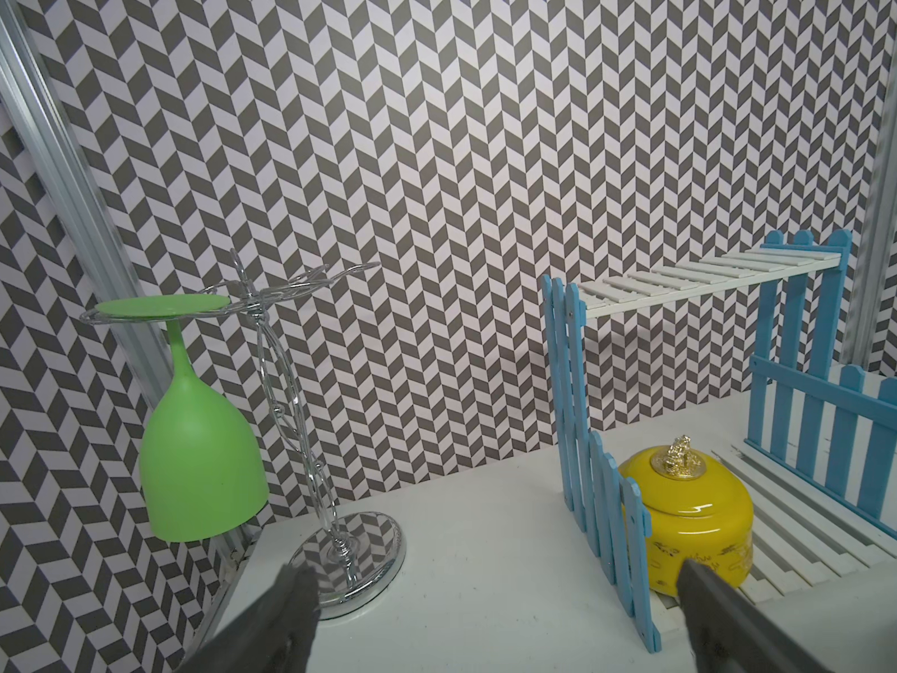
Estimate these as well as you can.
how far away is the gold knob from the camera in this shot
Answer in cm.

36.0

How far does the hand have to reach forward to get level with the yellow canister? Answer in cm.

18.9

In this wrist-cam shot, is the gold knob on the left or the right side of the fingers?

right

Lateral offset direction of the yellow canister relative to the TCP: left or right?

right

